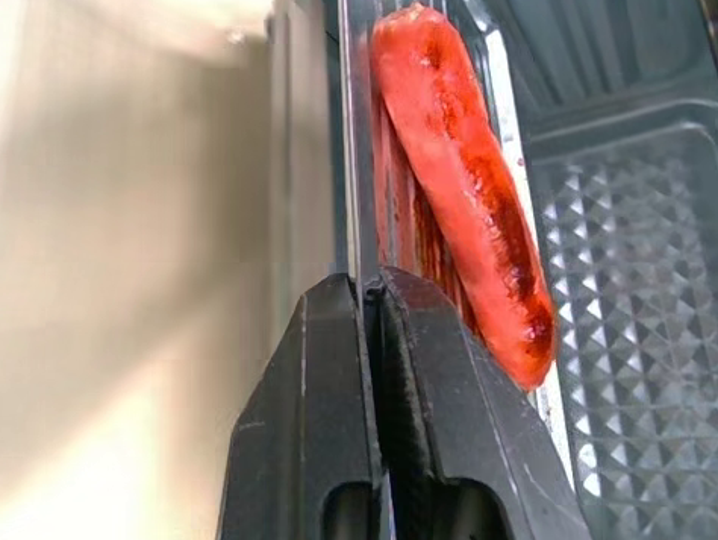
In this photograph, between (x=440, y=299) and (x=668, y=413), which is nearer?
(x=440, y=299)

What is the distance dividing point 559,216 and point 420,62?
21.8 centimetres

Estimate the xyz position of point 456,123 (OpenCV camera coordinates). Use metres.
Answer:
(0.020, -0.031, 0.124)

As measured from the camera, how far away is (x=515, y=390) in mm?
71

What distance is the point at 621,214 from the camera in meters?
0.30

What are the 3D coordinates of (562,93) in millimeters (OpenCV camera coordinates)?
(105, -92, 309)

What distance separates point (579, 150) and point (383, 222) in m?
0.24

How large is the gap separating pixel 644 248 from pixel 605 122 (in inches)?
2.73

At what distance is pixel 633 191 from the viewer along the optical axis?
305 millimetres

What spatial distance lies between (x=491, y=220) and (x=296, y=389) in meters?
0.08

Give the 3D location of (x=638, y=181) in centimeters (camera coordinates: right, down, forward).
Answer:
(14.1, -4.5, 30.5)

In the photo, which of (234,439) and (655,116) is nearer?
(234,439)

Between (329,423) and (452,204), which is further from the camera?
(452,204)

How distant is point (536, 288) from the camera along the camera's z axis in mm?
146

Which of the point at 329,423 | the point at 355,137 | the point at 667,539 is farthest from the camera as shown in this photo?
the point at 667,539

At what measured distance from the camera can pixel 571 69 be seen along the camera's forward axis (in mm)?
296

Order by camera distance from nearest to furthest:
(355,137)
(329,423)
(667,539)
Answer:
(329,423) → (355,137) → (667,539)

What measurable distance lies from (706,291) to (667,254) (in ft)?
0.08

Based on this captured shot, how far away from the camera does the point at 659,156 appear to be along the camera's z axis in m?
0.30

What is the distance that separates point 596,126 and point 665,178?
43 millimetres

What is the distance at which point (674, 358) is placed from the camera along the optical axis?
0.28m

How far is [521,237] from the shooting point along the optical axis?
140 millimetres

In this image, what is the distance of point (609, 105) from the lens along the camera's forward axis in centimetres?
30.9
